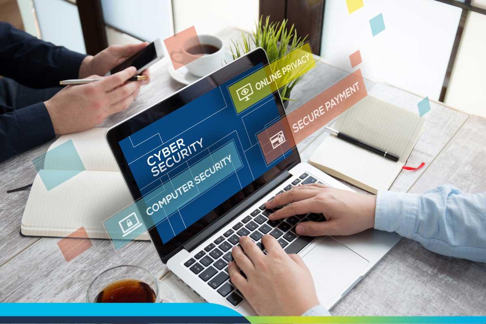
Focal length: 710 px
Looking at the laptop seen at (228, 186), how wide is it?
274 millimeters.
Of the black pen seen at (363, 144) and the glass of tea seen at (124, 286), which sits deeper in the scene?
The black pen.
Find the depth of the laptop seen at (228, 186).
1056 millimeters.
